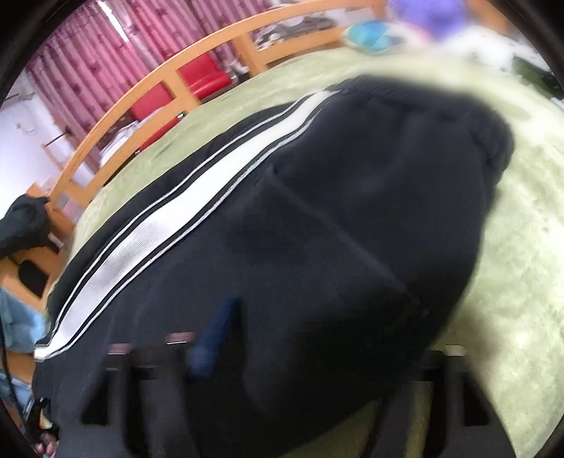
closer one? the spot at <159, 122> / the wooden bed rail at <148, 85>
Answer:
wooden bed rail at <148, 85>
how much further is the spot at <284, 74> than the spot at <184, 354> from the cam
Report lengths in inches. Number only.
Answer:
17.0
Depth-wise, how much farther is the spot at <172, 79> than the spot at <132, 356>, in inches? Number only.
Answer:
18.0
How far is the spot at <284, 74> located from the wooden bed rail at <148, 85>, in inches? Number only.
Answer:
18.6
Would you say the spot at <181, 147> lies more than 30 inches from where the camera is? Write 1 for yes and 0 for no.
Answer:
0
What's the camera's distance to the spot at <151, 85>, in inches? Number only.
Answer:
19.6
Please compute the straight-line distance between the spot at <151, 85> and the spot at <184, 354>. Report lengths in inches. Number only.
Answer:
32.9
